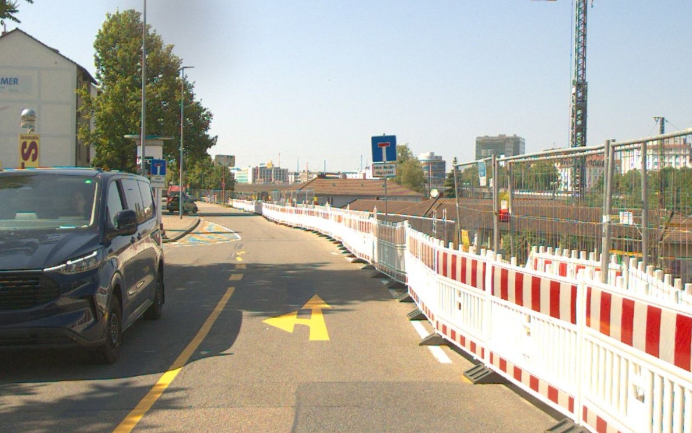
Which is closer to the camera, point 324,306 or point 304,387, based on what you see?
point 304,387

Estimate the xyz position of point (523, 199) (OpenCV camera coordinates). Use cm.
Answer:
(189, -17, 1002)

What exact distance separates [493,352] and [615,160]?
6.89 ft

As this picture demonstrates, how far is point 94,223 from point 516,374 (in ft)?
15.6

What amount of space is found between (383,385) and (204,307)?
6.48 meters

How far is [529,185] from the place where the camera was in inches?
381

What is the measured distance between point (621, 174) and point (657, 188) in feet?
0.97

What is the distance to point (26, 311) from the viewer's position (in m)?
8.67

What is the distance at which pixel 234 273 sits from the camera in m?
19.8

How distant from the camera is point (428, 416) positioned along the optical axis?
22.8 feet

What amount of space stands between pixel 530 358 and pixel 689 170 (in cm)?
218

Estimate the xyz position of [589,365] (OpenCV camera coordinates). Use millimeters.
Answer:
(1602, 933, 6193)

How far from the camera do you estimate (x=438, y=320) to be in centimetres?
1078

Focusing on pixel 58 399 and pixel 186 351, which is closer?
pixel 58 399

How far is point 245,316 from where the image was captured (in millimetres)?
12978

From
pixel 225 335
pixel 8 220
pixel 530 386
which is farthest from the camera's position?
pixel 225 335

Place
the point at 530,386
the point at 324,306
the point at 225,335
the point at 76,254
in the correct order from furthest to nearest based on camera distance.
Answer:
1. the point at 324,306
2. the point at 225,335
3. the point at 76,254
4. the point at 530,386

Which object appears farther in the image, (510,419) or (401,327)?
(401,327)

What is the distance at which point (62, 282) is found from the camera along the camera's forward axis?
29.1ft

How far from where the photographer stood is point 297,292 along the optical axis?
1622cm

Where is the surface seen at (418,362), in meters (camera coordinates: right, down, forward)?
(0.71, 1.36, 9.22)

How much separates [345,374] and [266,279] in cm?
995

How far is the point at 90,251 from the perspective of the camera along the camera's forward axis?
915 centimetres
